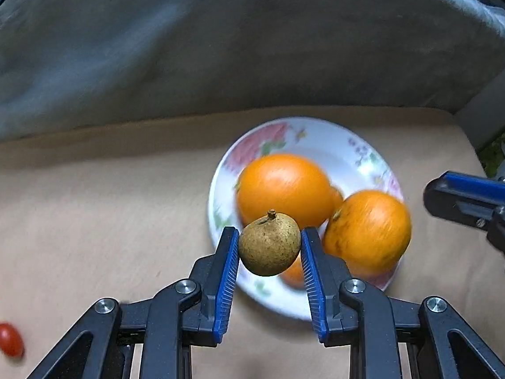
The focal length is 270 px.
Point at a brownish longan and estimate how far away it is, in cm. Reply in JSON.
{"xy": [269, 244], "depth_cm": 10.9}
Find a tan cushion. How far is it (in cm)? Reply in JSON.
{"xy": [76, 224], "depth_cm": 19.1}
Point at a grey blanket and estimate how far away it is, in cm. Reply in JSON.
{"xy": [209, 17], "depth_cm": 16.1}
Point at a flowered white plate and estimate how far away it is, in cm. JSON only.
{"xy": [332, 145], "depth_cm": 26.7}
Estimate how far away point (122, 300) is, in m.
0.174
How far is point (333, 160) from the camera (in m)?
0.267
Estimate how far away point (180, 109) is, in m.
0.229
